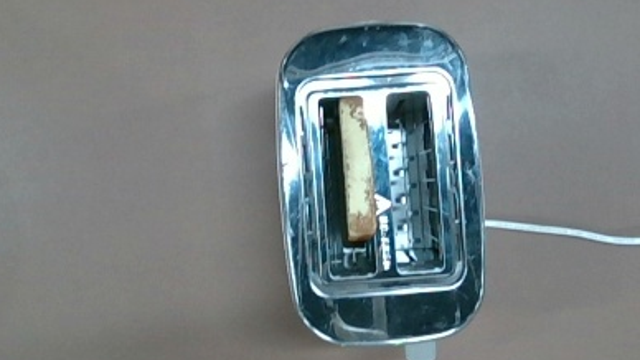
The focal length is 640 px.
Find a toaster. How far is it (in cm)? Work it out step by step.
Position in the image: (376, 144)
Edges: (370, 23), (390, 343)
Apparent size = √((390 - 370)² + (343 - 23)²) = 321 px
True size ≈ 24.6 cm
Depth = focal length × true size / apparent size = 640 × 24.6 / 321 = 49.0 cm
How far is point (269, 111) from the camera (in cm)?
67.2
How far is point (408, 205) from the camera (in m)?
0.58
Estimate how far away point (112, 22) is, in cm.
67.4
